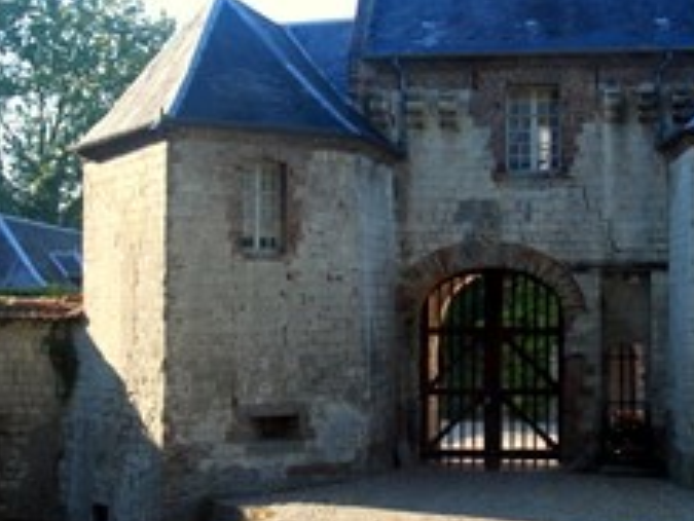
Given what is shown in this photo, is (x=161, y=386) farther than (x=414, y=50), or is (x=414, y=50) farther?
(x=414, y=50)

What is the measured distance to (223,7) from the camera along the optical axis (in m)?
16.4

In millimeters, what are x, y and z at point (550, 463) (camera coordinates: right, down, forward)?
(2870, 2863, 17859)

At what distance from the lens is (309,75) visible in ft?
55.2

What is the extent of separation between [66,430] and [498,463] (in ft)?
18.8

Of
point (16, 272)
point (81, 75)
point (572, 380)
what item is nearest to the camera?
point (572, 380)

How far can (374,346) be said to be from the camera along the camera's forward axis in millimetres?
15995

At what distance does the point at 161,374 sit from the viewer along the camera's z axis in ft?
46.5

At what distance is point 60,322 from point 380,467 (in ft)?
14.6

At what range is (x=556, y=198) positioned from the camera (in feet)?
55.2

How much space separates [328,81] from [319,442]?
5.04m

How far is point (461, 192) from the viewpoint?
17051mm

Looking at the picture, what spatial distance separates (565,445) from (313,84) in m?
5.77

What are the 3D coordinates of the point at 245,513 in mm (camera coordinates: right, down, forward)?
(-1064, 2650, 13381)

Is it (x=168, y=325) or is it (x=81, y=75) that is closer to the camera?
(x=168, y=325)

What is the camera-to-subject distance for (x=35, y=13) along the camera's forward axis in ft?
132

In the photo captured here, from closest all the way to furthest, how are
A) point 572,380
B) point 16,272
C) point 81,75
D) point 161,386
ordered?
point 161,386, point 572,380, point 16,272, point 81,75

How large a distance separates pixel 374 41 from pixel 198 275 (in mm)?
4765

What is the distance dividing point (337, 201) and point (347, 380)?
86.4 inches

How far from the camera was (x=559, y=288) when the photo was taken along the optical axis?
16.8m

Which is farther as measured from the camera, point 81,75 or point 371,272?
point 81,75

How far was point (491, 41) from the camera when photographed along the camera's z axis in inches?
673

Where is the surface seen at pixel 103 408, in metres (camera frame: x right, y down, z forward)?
(-2.90, 1.76, 15.19)
